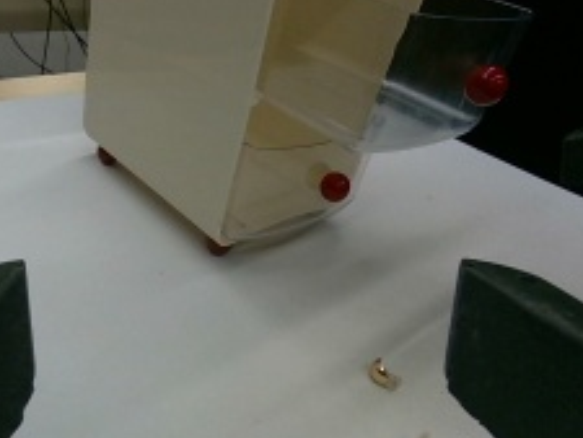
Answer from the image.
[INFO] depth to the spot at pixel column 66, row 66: 163.4 centimetres.
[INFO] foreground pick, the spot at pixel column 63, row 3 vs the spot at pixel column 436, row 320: The spot at pixel column 436, row 320.
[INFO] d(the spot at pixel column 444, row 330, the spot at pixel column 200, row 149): 17.6 centimetres.
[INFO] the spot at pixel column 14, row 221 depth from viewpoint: 32.0 centimetres.
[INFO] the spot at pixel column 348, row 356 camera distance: 30.2 centimetres.
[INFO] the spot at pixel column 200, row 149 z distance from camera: 31.5 centimetres.
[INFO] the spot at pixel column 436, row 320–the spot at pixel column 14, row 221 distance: 26.1 centimetres.
